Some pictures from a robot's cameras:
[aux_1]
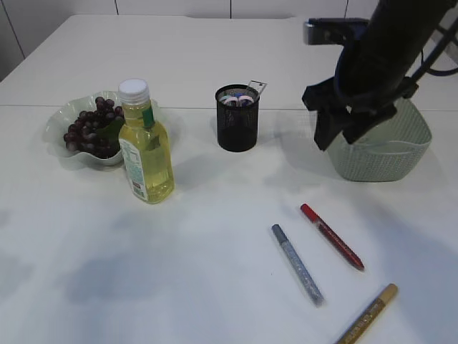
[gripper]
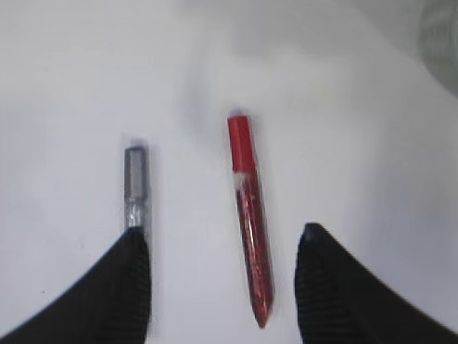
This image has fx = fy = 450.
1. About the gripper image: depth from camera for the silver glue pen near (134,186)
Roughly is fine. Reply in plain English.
Measured from the camera, the silver glue pen near (134,186) is 269 mm away.
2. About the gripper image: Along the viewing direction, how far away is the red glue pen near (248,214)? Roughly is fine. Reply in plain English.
The distance between the camera and the red glue pen near (248,214) comes out to 262 mm.
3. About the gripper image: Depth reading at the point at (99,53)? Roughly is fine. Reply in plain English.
The camera is separated from the point at (99,53) by 266 mm.
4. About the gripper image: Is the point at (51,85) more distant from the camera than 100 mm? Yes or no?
Yes.
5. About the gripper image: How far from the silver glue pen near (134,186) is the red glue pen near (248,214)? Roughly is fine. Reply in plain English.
distance from the red glue pen near (248,214) to the silver glue pen near (134,186) is roughly 68 mm
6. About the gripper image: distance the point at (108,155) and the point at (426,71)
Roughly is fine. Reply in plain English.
A straight line from the point at (108,155) to the point at (426,71) would be 189 mm long.
